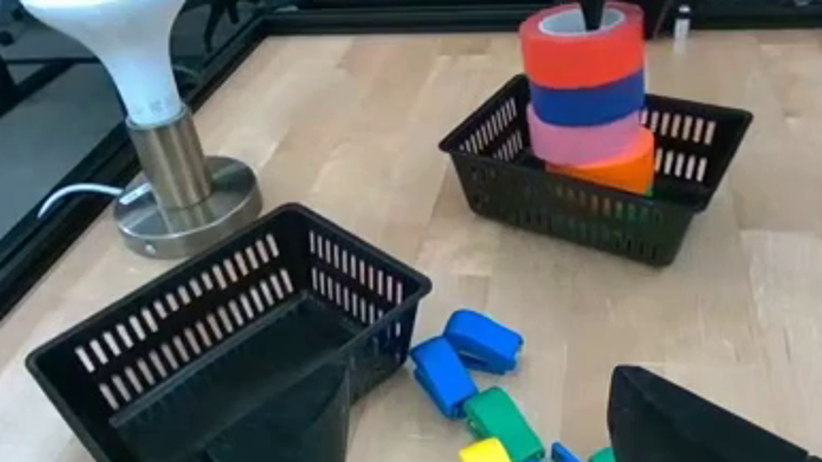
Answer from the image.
In this photo, which way must the red tape roll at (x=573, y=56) travel vertically to reach the black basket at (x=616, y=222): up or down?
Answer:
down
Suppose the gripper extends 20 inches forward. Do the fingertips end up short of the point level with the red tape roll?
Answer:
No
Based on this photo, does the end effector appear right of the black basket at (x=616, y=222)?
Answer:
No
Should the gripper translate right or left in the image frame to increase separation from the red tape roll?
Answer:
left
Does a forward move of 20 inches take the gripper's fingertips past the black basket at (x=616, y=222)?
Answer:
Yes
